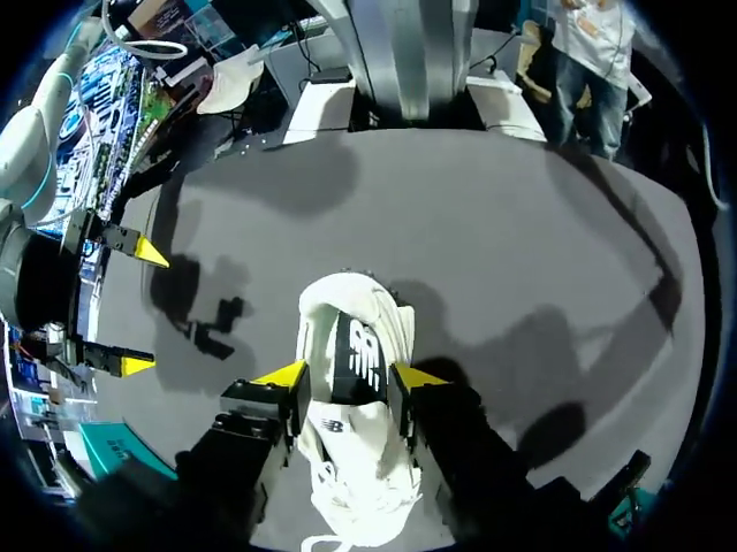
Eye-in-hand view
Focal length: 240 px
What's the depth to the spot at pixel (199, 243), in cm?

It's 33.5 centimetres away.

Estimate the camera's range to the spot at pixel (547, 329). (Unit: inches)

Depth: 8.0 inches.

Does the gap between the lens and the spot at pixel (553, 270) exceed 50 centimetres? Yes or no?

No.

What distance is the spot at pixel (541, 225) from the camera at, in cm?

Around 23.1 centimetres.

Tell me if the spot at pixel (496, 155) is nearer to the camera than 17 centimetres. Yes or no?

No.

